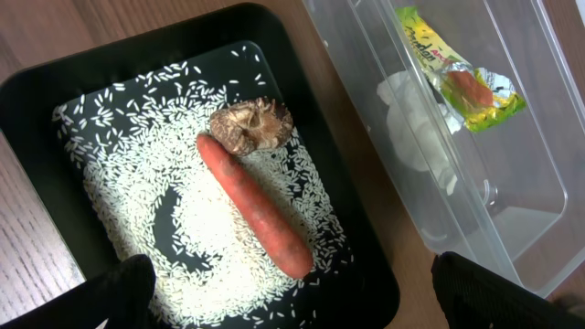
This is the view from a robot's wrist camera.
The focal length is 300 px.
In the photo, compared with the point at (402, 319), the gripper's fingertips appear higher.
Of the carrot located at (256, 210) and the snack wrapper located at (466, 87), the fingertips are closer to the carrot.
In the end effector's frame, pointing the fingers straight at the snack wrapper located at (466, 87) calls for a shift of 13.9 cm right and 2.4 cm up.
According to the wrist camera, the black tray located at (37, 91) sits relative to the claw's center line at 3.2 cm up.
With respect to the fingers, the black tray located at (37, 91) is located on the left.
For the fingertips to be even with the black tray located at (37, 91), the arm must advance 11.8 cm.
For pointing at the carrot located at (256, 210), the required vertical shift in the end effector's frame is down.
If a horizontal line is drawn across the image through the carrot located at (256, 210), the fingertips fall below it.
